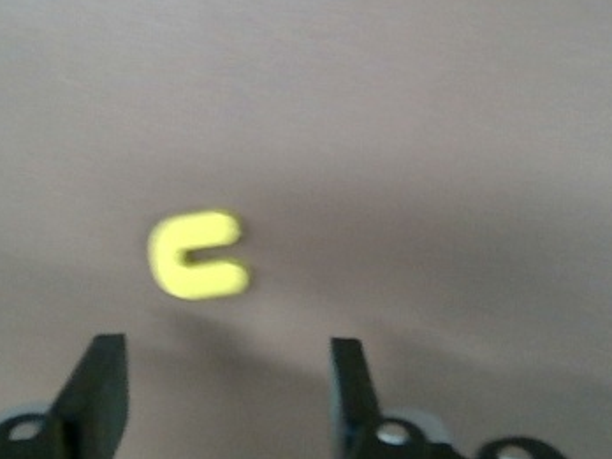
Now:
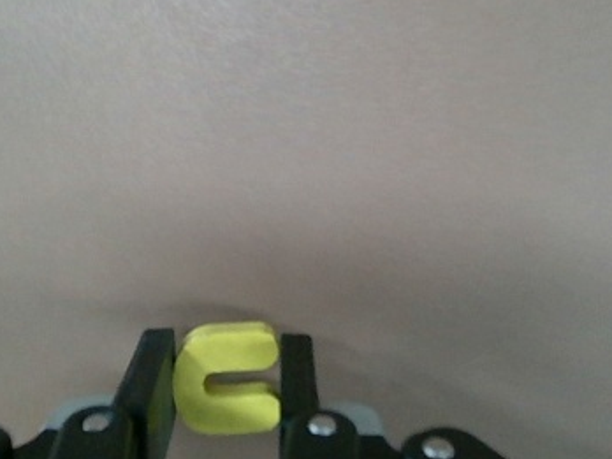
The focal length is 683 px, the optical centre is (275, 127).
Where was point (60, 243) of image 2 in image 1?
[77, 142]
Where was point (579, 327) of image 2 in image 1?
[537, 189]
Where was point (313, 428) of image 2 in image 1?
on the gripper
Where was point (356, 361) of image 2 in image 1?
[342, 229]
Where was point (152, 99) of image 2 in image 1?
[149, 9]
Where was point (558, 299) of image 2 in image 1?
[517, 166]
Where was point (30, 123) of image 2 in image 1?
[43, 38]
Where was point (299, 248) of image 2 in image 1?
[287, 134]
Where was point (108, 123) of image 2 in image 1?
[112, 33]
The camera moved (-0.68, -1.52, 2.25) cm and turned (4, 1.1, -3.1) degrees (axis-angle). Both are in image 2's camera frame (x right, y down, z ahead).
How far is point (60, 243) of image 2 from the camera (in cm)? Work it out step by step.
Same point in image 1: (77, 142)
Lens distortion: small
Without the rotation = (77, 142) rotated by (-4, -1.1, 3.1) degrees = (60, 179)
Disparity in y = 179 - 243 = -64 px
Pixels from centre = 179 - 127 = 52 px
Depth = (focal length × move down - pixels from centre × move ahead) / disparity = (683 × (-1.52) - 52 × 2.25) / (-64) = (-1038.16 - 117) / (-64) = -1155.16 / (-64) = 18.0 cm
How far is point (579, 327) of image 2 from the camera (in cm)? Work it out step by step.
Same point in image 1: (537, 189)
Lens distortion: small
Without the rotation = (537, 189) rotated by (-4, -1.1, 3.1) degrees = (519, 251)
Disparity in y = 251 - 327 = -76 px
Pixels from centre = 251 - 127 = 124 px
Depth = (focal length × move down - pixels from centre × move ahead) / disparity = (683 × (-1.52) - 124 × 2.25) / (-76) = (-1038.16 - 279) / (-76) = -1317.16 / (-76) = 17.3 cm
